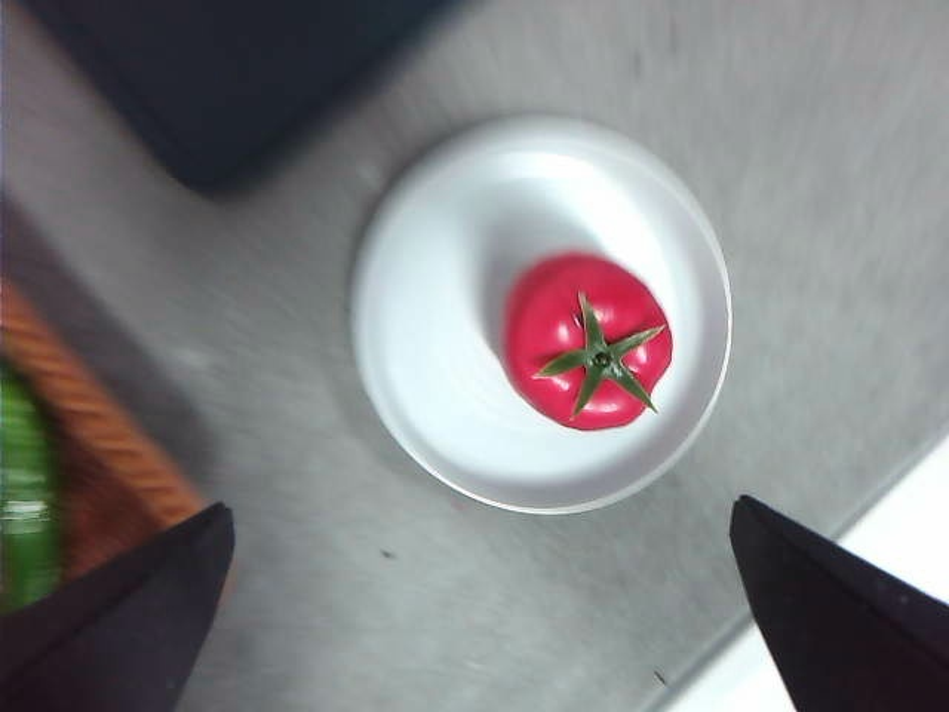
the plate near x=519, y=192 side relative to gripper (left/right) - right
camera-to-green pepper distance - 11.7 in
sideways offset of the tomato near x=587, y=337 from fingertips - right 1.6 in
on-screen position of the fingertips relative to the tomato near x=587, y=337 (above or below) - below
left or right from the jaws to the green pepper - left
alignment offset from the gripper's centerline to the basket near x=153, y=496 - left 5.3 in; down 3.0 in
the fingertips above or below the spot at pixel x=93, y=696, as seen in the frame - above
